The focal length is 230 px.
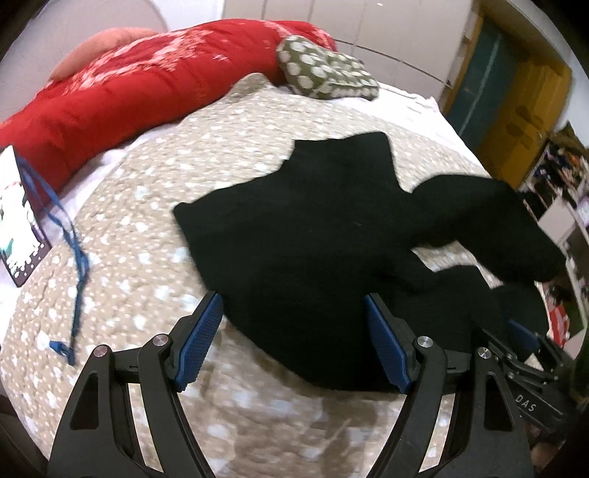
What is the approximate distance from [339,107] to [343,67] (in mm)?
296

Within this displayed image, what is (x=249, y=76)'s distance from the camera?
42.6 centimetres

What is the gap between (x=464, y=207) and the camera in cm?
19.6

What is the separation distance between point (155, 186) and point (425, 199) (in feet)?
0.998

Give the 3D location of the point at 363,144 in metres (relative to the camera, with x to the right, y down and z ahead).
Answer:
(0.091, -0.123, 0.259)

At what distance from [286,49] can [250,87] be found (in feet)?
0.596

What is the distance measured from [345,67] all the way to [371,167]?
2.180 feet

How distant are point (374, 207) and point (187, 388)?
22.2 cm

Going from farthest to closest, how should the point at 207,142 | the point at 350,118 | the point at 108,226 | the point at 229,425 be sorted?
the point at 350,118, the point at 207,142, the point at 108,226, the point at 229,425

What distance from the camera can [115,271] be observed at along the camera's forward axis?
0.157m

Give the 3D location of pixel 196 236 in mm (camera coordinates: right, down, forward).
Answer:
(-79, -5, 178)

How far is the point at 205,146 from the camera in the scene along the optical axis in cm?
29.1

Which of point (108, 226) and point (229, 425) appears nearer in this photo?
point (229, 425)

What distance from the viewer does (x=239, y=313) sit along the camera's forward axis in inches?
5.64

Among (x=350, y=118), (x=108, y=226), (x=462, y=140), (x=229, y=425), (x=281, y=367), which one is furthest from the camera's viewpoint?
(x=462, y=140)

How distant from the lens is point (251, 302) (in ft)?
0.477

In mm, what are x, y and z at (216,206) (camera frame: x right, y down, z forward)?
(-71, -33, 205)

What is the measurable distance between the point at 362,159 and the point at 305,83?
0.410 m

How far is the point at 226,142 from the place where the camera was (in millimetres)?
309

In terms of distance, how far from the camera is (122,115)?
233 mm

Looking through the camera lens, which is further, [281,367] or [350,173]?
[350,173]

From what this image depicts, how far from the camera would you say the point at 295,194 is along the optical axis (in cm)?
23.2

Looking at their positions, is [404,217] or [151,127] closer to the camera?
[404,217]
